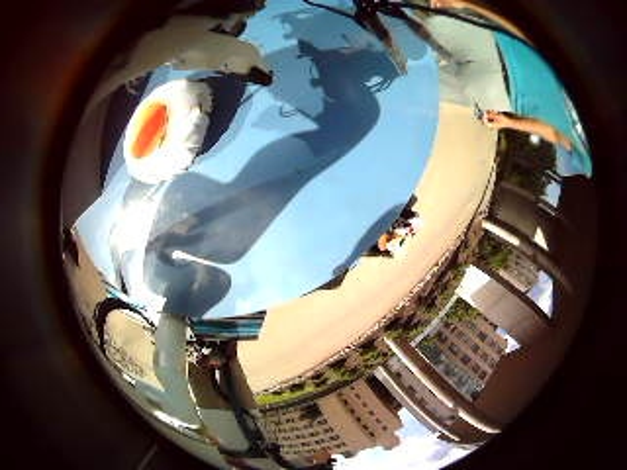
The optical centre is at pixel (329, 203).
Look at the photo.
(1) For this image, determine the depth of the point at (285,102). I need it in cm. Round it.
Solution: 16 cm.
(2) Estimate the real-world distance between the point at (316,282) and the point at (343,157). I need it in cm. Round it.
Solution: 29 cm.
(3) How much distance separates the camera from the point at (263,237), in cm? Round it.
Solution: 23 cm.
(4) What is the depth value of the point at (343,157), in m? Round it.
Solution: 0.24 m.
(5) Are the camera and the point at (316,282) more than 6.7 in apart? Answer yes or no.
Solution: Yes.
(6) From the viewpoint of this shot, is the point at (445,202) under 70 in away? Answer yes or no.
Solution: No.
